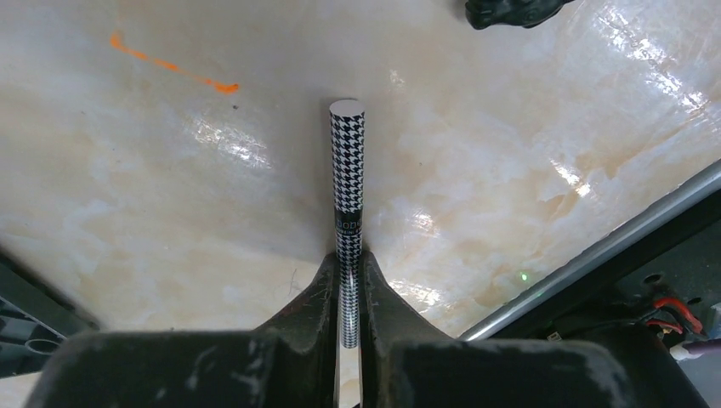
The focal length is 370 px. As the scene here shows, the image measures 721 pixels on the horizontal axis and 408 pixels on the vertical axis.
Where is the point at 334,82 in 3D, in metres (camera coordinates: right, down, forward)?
(-0.007, -0.032, 0.096)

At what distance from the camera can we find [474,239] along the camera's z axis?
14.7 cm

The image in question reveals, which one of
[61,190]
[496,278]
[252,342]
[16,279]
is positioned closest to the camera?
[252,342]

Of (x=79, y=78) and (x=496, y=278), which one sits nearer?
(x=79, y=78)

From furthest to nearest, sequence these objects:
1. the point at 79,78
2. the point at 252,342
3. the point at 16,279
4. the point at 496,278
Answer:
1. the point at 496,278
2. the point at 16,279
3. the point at 79,78
4. the point at 252,342

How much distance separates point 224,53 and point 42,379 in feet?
0.25

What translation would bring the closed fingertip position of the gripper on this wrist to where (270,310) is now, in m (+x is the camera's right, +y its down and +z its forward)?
(-0.037, 0.027, 0.018)

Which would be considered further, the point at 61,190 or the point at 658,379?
the point at 658,379

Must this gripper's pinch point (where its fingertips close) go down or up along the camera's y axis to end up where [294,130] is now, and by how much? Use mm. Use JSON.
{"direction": "up", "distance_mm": 42}

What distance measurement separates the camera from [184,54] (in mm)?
87

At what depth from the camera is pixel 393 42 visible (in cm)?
9.0

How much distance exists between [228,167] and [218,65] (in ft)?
0.10

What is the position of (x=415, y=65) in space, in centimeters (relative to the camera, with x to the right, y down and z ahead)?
(1.4, -3.6, 9.5)

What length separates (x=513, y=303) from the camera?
0.18 metres

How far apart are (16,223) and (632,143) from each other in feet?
0.67

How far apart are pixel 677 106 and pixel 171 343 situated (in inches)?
5.77

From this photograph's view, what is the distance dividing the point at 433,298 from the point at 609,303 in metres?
0.08

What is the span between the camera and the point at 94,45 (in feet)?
0.27

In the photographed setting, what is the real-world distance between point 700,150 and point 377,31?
0.12 meters

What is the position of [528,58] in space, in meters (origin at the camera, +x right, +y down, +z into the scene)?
(0.044, -0.039, 0.097)

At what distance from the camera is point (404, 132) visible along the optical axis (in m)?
0.11

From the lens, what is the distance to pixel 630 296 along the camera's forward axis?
6.77 inches

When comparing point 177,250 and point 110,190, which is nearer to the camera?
point 110,190

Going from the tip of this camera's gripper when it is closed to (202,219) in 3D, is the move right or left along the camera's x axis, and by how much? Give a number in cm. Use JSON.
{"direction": "left", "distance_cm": 5.0}

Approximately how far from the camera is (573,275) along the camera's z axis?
170mm

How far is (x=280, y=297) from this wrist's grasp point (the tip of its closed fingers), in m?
0.04

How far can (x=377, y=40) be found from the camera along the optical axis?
8.9cm
